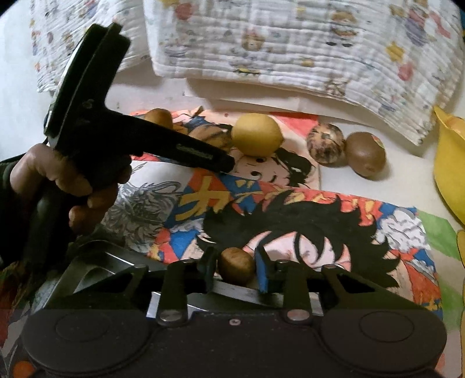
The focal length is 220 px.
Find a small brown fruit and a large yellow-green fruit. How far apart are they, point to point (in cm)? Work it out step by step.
Small brown fruit: pixel (162, 117), depth ≈ 28.5 cm
Large yellow-green fruit: pixel (255, 133), depth ≈ 24.4 cm
Difference in the image plane ≈ 13.6 cm
Depth difference = 28.5 - 24.4 = 4.1 cm
Total distance = √(difference in the image plane² + depth difference²) = √(13.6² + 4.1²) = 14.2 cm
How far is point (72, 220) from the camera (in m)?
0.126
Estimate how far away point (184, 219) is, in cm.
20.1
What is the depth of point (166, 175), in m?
0.248
